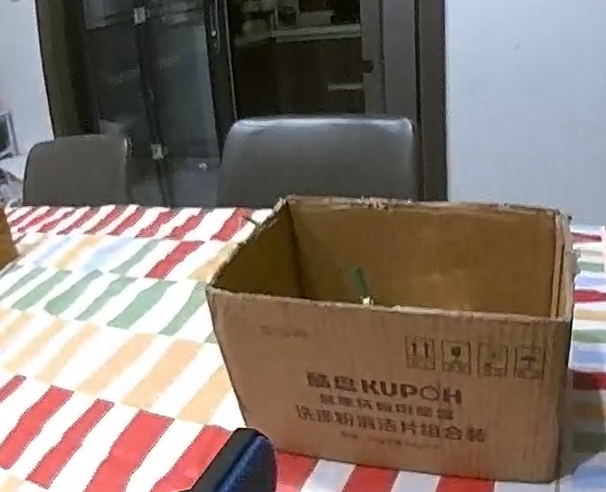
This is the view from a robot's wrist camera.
distance pixel (530, 348) and pixel (375, 370)
Measure in m. Answer: 0.096 meters.
Camera-wise, pixel (530, 348) or pixel (375, 370), which is closer? Answer: Pixel (530, 348).
Looking at this photo, what's the depth of pixel (405, 54), in m? Answer: 1.596 meters.
Say the depth of pixel (146, 309). Measure in m. Answer: 0.667 meters.
